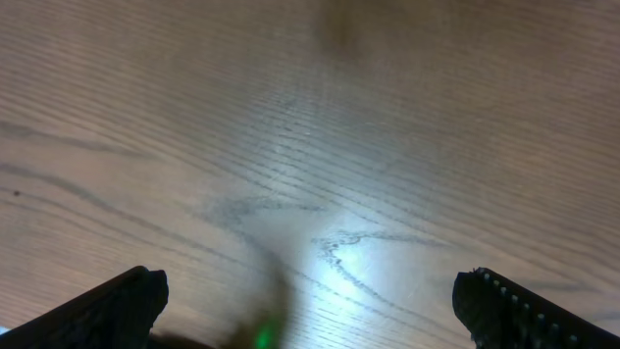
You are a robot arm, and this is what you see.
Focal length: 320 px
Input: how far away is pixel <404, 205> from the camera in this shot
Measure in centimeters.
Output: Roughly 24.6 centimeters.
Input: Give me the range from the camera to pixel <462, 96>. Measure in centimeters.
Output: 21.4 centimeters from the camera.
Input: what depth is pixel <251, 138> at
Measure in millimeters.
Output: It's roughly 247 millimeters from the lens.
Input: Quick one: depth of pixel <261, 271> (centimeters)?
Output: Roughly 28.7 centimeters.
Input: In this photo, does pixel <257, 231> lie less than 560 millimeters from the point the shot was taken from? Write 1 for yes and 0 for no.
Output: 1
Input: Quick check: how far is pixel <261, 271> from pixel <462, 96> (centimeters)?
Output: Roughly 21.6 centimeters in a straight line.
